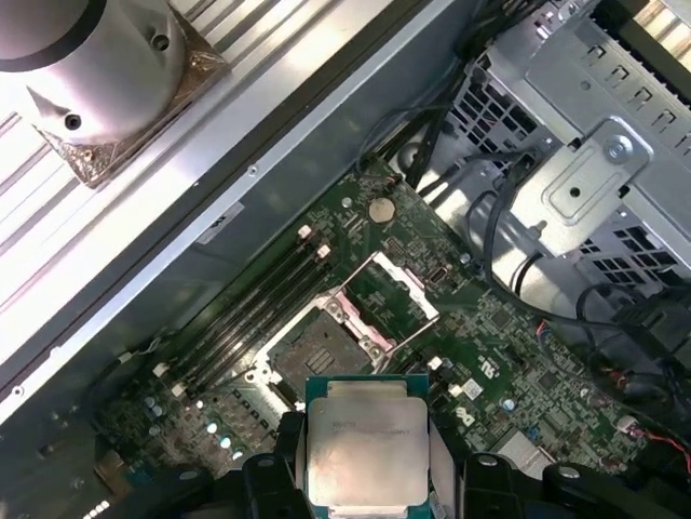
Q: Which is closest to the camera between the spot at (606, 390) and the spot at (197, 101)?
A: the spot at (606, 390)
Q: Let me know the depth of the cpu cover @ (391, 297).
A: 13 inches
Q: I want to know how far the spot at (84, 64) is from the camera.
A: 11 inches
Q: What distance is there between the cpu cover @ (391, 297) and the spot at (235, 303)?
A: 5 inches
